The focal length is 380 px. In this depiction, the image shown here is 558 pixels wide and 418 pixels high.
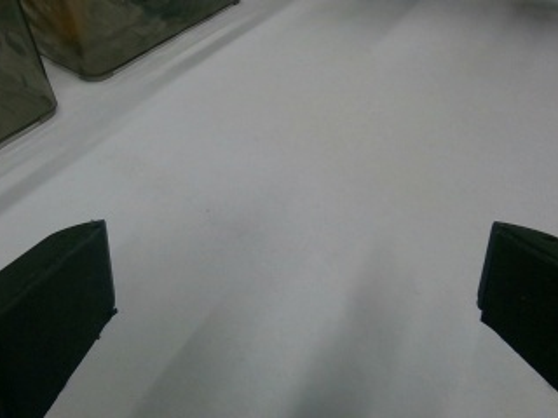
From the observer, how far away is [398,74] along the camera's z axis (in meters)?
0.250

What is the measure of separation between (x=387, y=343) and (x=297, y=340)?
0.107 feet

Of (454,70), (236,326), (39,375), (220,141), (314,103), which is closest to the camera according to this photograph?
(39,375)

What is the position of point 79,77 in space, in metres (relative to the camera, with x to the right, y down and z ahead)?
(-0.111, -0.073, 0.205)

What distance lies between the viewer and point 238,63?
23.4 centimetres

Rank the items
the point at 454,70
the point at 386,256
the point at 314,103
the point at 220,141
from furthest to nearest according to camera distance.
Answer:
the point at 454,70
the point at 314,103
the point at 220,141
the point at 386,256

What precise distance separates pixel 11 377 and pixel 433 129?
21.8 centimetres

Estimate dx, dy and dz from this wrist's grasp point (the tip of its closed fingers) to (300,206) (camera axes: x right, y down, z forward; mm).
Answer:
(5, -9, 55)

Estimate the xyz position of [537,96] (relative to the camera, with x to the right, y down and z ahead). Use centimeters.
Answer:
(17.0, -7.4, 25.5)

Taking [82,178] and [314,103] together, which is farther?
[314,103]

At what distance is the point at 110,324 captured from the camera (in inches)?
4.92

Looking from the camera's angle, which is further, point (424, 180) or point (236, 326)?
point (424, 180)

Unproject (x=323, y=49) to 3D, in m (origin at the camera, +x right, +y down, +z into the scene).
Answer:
(0.030, -0.108, 0.257)

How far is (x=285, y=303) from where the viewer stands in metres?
0.139

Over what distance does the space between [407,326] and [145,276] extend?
9.8 cm

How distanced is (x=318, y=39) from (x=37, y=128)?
18.7 centimetres

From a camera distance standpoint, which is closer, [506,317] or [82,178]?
[506,317]

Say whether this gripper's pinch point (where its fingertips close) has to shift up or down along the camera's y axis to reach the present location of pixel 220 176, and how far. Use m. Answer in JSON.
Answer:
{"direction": "up", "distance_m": 0.022}

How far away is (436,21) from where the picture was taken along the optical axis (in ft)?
1.011

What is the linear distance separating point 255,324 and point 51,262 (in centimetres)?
7.9

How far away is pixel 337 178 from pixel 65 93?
0.491 feet

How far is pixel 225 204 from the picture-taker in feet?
0.538

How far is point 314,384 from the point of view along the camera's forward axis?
123 millimetres

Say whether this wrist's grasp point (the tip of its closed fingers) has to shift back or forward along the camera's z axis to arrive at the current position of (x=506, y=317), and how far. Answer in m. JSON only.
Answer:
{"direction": "back", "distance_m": 0.035}

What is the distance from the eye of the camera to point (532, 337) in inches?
2.89

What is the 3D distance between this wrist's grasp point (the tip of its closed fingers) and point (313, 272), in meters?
0.040

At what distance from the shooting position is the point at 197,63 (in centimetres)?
22.8
